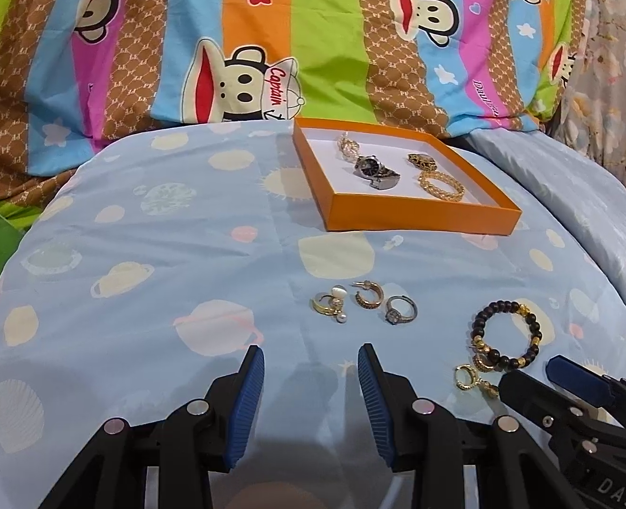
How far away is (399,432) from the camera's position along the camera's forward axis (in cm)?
6.6

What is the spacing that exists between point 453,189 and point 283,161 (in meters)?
0.203

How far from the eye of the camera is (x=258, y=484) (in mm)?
92

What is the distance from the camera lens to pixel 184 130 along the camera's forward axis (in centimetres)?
36.3

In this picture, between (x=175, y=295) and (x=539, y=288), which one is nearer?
(x=175, y=295)

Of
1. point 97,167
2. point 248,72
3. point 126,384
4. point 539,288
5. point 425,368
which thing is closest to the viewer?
point 126,384

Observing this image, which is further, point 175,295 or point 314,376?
point 175,295

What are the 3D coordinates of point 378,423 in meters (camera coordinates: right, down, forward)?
(0.021, 0.053, 0.080)

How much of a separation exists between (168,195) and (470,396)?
10.74 inches

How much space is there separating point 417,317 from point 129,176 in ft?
0.973

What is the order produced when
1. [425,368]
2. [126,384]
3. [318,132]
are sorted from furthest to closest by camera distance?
[318,132] > [425,368] > [126,384]

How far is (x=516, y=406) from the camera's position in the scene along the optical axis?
0.103 meters

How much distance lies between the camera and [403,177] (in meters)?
0.317

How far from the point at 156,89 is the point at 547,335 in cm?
62.5

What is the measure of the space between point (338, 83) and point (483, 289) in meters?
0.468

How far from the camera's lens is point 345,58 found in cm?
46.0

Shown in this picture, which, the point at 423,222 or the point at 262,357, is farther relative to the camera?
the point at 423,222

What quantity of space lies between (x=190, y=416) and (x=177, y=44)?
22.38 inches

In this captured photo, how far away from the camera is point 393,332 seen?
15.9 centimetres

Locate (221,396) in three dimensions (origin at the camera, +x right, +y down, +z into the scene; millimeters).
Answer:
(-29, 44, 81)

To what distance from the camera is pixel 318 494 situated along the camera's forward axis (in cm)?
9.1

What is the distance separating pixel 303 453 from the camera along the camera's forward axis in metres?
0.105

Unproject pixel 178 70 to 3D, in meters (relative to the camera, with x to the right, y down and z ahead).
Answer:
(-0.234, -0.329, 0.401)
